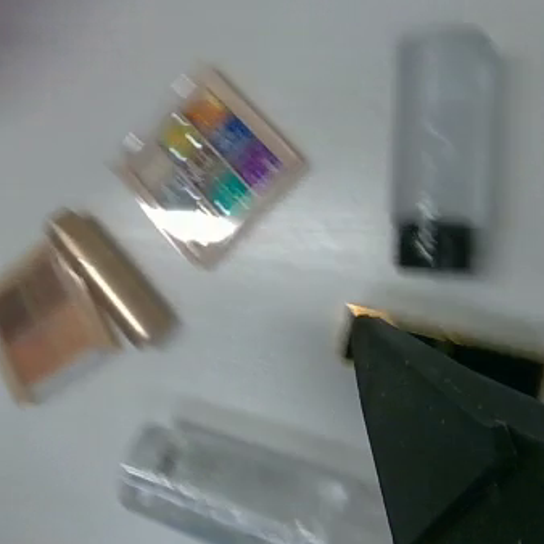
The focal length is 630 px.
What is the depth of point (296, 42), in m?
0.29
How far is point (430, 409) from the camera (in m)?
0.10
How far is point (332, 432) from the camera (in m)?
0.28
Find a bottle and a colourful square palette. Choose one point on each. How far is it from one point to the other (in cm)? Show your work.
Bottle: pixel (449, 65), depth ~ 23.9 cm
Colourful square palette: pixel (214, 164), depth ~ 30.3 cm
Offset across the image ~ 9.2 cm
Depth offset = 30.3 - 23.9 = 6.4 cm
Total distance = sqrt(offset across the image**2 + depth offset**2) = sqrt(9.2**2 + 6.4**2) = 11.2 cm
